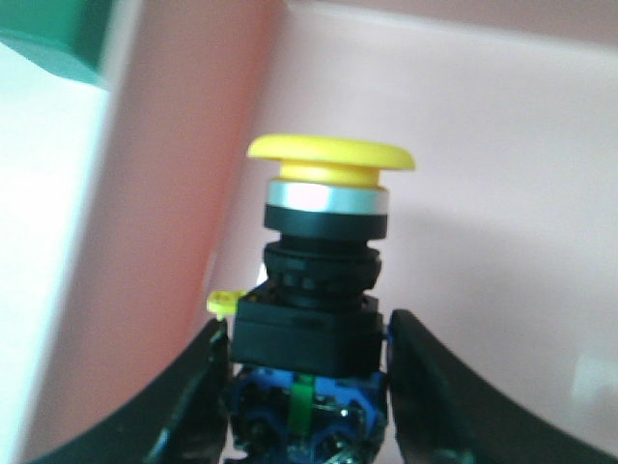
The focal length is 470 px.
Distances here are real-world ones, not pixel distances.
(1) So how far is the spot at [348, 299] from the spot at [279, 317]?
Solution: 0.015 m
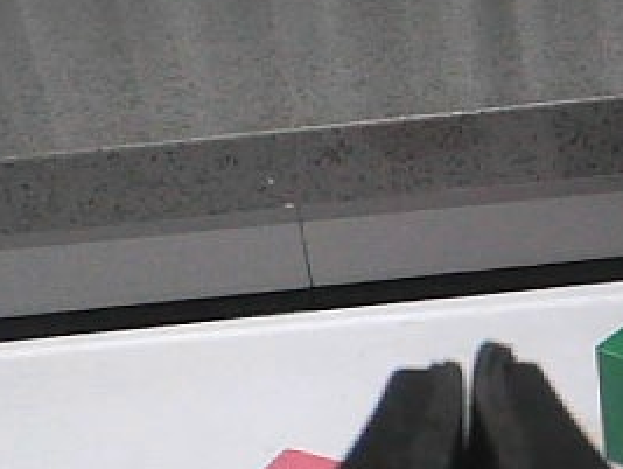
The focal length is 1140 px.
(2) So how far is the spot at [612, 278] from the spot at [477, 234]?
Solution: 0.072 m
